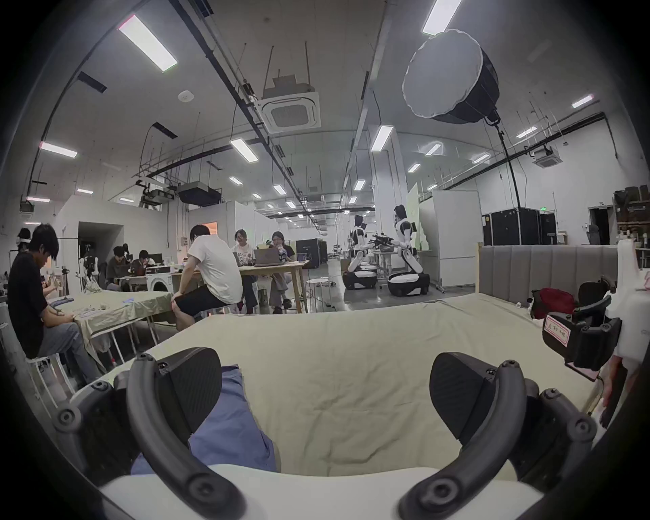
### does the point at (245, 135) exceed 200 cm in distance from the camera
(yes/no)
yes

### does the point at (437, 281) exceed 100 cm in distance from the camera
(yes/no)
yes

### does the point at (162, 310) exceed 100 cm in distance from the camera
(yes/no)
yes

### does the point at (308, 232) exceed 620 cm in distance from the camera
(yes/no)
yes

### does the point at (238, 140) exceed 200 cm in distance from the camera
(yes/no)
yes

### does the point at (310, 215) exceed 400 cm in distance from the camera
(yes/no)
yes

